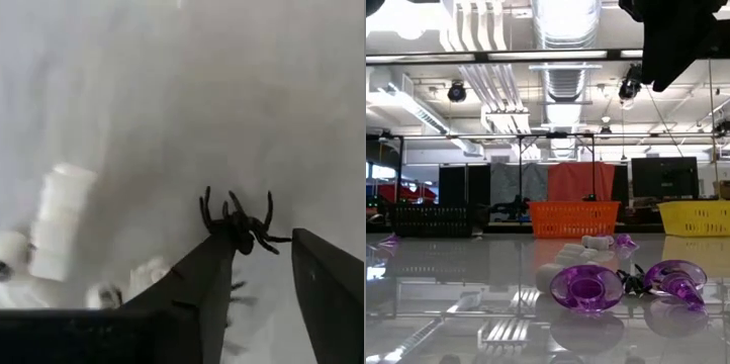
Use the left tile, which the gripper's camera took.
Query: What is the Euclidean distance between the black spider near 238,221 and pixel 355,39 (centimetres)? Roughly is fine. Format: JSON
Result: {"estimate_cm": 5}
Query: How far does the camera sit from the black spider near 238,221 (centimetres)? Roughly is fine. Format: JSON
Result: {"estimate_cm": 9}
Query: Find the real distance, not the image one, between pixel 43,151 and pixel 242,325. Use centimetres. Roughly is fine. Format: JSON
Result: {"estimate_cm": 7}
